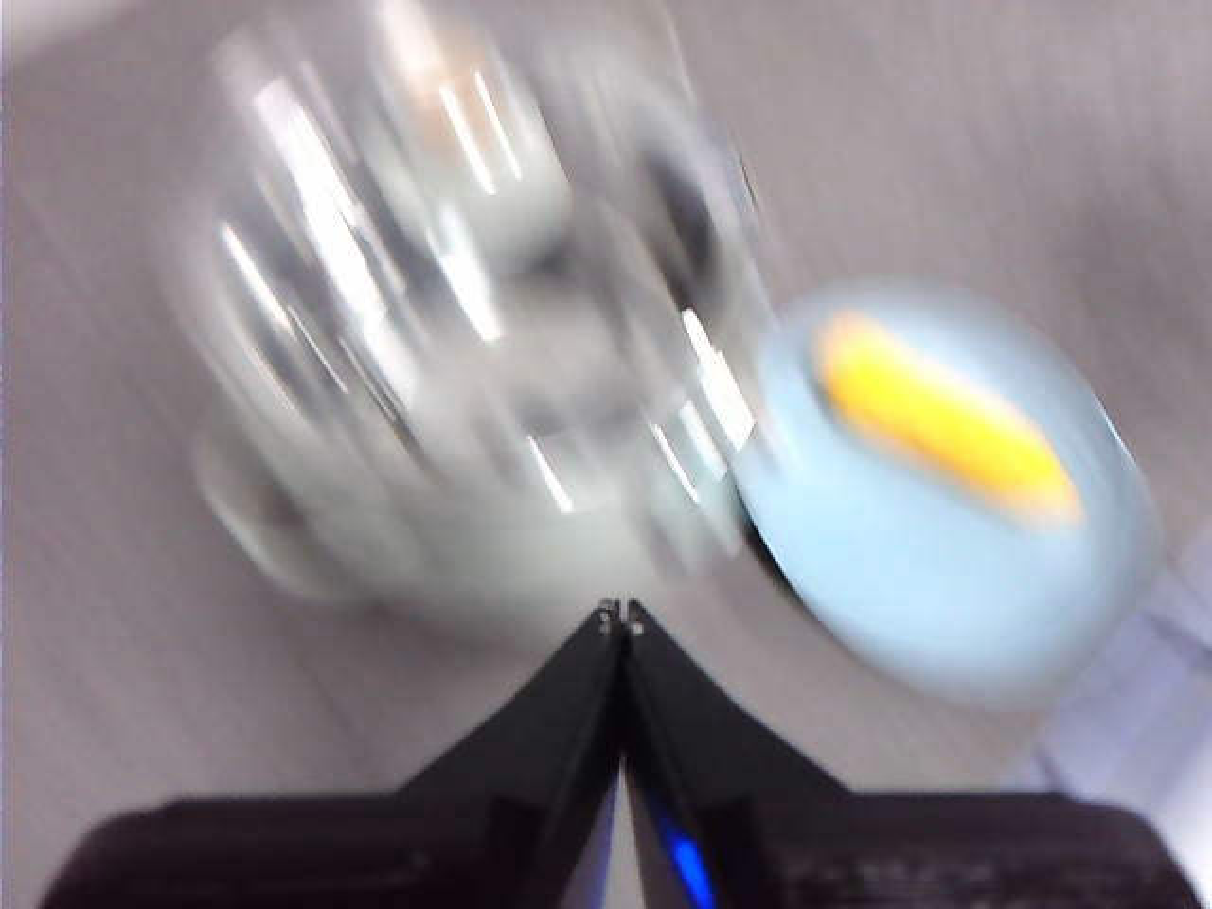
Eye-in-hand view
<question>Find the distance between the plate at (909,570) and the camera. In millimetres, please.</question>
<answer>Somewhere near 435 millimetres.</answer>
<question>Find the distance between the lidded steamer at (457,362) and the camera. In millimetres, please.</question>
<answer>Somewhere near 477 millimetres.</answer>
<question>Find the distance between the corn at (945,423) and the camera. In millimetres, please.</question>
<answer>Somewhere near 452 millimetres.</answer>
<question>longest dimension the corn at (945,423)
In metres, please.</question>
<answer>Best guess, 0.160 metres.</answer>
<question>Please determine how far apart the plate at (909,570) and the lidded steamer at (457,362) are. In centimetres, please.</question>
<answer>Looks like 26.4 centimetres.</answer>
